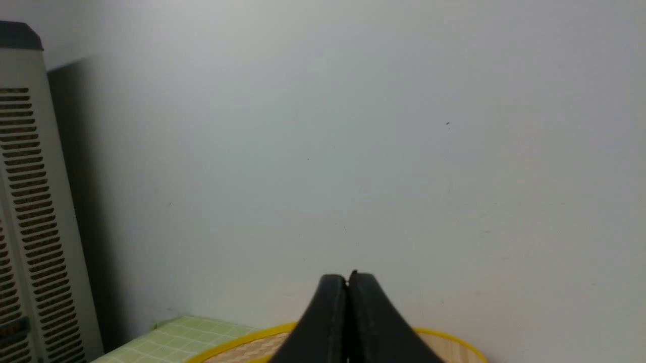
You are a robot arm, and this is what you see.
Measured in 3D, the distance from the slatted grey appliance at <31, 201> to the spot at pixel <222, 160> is 53.5 cm.
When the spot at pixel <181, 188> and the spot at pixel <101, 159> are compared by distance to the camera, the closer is the spot at pixel <181, 188>.
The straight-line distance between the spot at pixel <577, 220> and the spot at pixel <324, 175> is 39.8 cm.
